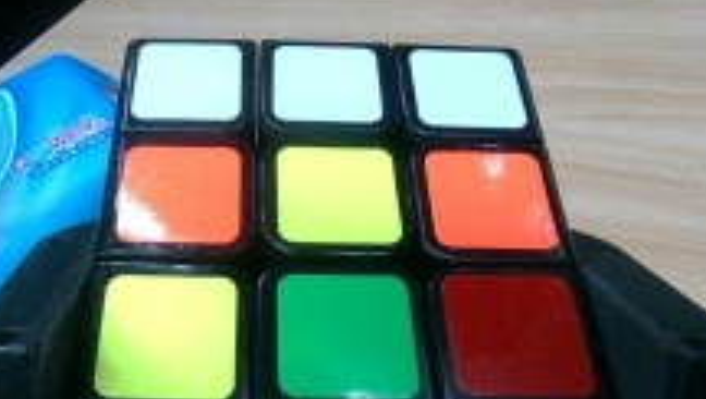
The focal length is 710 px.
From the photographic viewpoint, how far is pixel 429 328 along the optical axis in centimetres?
7.0

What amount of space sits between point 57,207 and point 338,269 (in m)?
0.207

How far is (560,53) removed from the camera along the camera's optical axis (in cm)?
34.4

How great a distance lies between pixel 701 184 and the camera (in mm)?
265

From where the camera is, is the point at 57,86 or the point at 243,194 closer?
the point at 243,194

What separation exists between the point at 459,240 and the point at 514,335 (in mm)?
11

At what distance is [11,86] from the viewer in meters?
0.312

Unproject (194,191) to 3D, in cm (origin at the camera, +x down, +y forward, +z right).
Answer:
(-0.1, 7.3, -1.7)

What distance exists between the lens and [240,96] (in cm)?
8.1

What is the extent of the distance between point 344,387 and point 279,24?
0.400 metres

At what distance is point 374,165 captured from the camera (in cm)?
7.9

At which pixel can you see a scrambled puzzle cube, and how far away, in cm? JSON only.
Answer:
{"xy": [341, 243], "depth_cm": 7.3}

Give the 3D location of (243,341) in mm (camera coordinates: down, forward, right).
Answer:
(14, 67, -10)

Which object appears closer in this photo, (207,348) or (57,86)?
(207,348)

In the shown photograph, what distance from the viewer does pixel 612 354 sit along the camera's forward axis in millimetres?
76

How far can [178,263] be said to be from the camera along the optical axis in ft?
0.228

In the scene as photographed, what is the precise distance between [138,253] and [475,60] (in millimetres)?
47

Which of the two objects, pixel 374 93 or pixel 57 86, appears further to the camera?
pixel 57 86
